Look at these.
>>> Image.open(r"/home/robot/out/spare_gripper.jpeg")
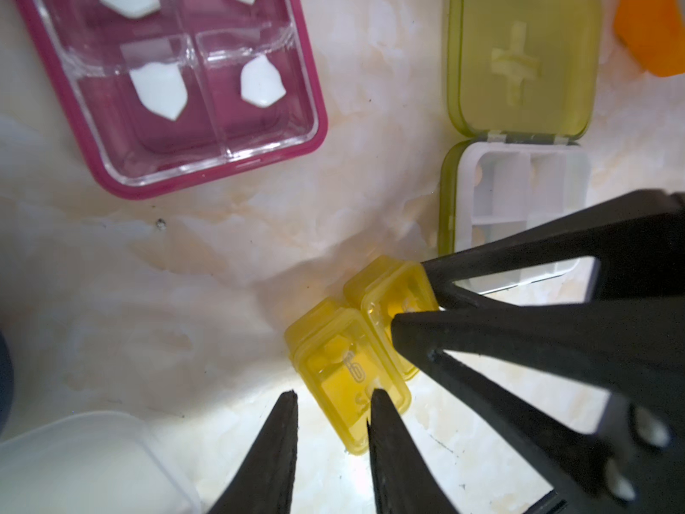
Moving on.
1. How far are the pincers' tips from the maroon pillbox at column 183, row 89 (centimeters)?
10.3 cm
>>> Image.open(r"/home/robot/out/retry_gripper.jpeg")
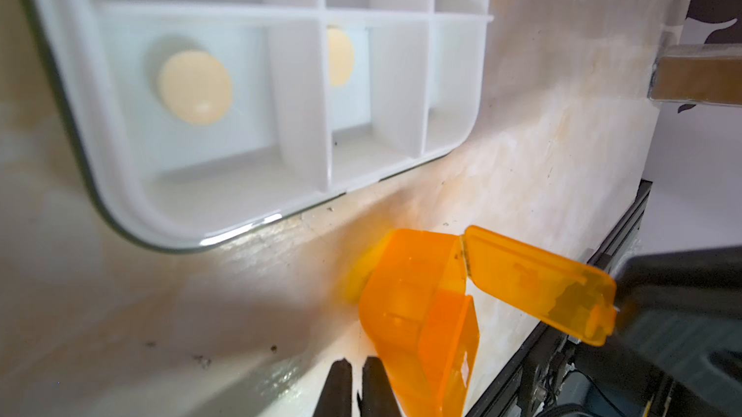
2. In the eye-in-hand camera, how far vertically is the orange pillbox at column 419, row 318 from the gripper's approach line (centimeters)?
2.0 cm up
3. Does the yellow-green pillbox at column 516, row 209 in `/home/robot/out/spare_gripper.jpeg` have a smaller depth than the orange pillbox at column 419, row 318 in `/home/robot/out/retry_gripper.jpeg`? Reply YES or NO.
NO
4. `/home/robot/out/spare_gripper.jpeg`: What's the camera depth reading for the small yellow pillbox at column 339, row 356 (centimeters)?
9.9 cm
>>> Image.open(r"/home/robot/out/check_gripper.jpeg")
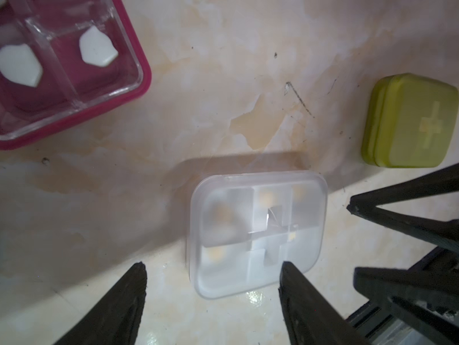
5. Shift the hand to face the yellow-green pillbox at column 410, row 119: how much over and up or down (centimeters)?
15.8 cm to the right and 5.1 cm up
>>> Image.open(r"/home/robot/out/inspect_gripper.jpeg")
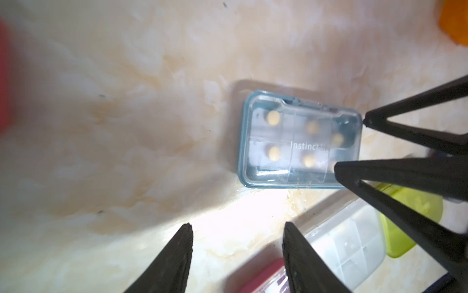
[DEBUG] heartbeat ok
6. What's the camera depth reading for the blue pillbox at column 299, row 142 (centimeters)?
14.3 cm
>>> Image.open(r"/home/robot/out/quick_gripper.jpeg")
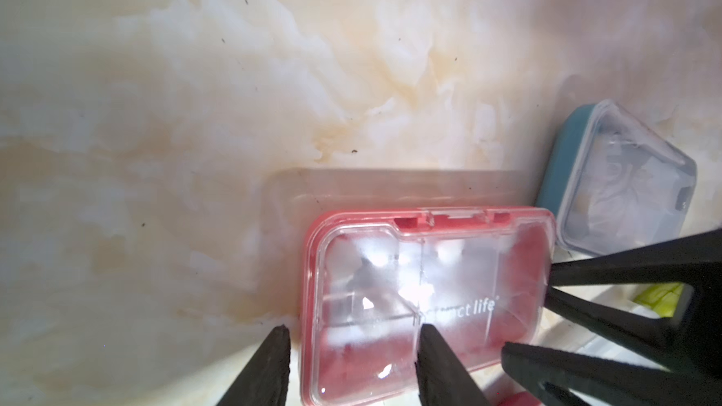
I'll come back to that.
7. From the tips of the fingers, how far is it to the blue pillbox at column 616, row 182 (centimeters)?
18.2 cm
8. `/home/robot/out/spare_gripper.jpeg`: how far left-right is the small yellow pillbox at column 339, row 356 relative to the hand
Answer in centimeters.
0.4 cm to the right
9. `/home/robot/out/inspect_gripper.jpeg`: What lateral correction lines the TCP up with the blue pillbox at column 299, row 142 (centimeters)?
5.7 cm to the right
